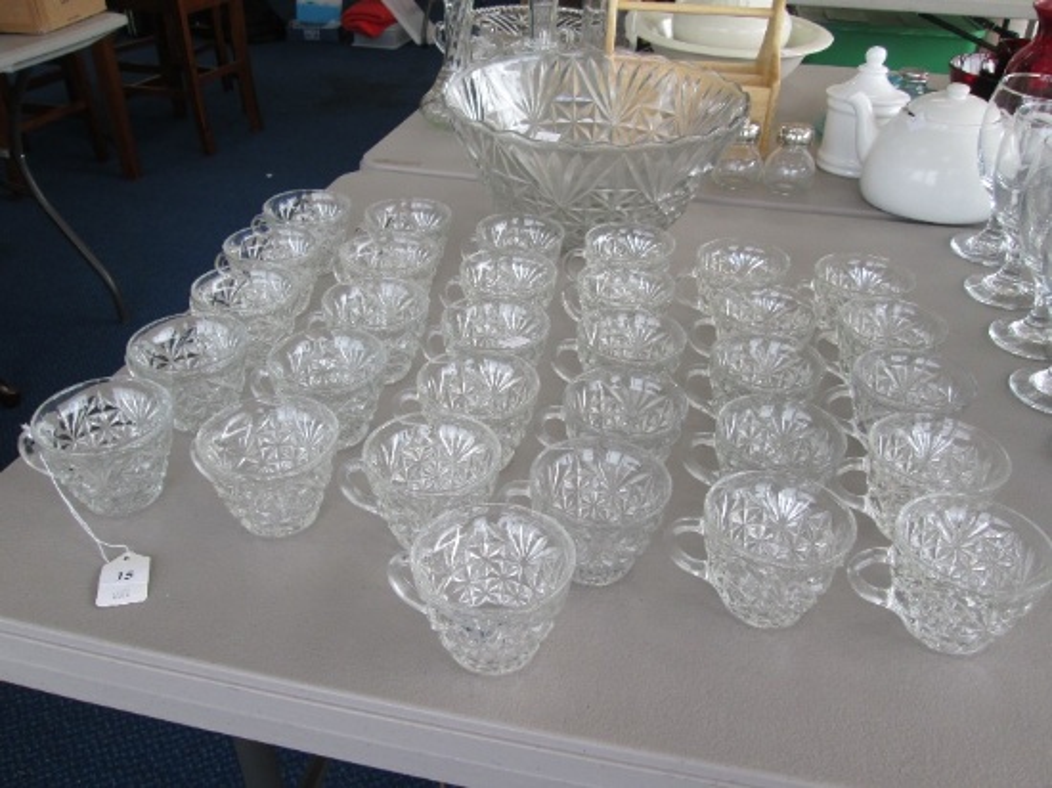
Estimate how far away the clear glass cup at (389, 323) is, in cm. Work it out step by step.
Edge pixels: (320, 308), (428, 308)
True size ≈ 8.9 cm
Apparent size = 428 - 320 = 108 px
Focal length ≈ 910 px
Depth = focal length * true size / apparent size = 910 * 8.9 / 108 = 75.0 cm
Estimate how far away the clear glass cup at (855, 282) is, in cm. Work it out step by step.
Edge pixels: (818, 319), (910, 273)
True size ≈ 9.6 cm
Apparent size = sqrt((910 - 818)^2 + (319 - 273)^2) = 103 px
Depth = focal length * true size / apparent size = 910 * 9.6 / 103 = 84.8 cm
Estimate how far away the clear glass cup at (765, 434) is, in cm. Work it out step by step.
Edge pixels: (687, 444), (847, 442)
True size ≈ 11.0 cm
Apparent size = sqrt((847 - 687)^2 + (444 - 442)^2) = 160 px
Depth = focal length * true size / apparent size = 910 * 11.0 / 160 = 62.6 cm
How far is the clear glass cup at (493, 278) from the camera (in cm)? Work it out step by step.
Edge pixels: (448, 281), (556, 283)
True size ≈ 9.7 cm
Apparent size = sqrt((556 - 448)^2 + (283 - 281)^2) = 108 px
Depth = focal length * true size / apparent size = 910 * 9.7 / 108 = 81.7 cm
